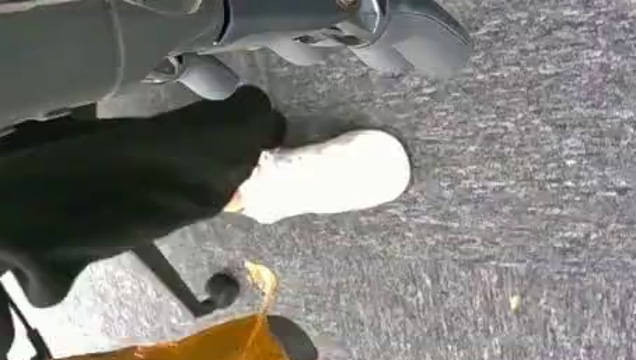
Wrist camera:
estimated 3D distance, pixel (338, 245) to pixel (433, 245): 15 centimetres
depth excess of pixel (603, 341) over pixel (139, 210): 11 centimetres
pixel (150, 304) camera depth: 122 centimetres
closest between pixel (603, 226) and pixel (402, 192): pixel (603, 226)
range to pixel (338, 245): 85 centimetres
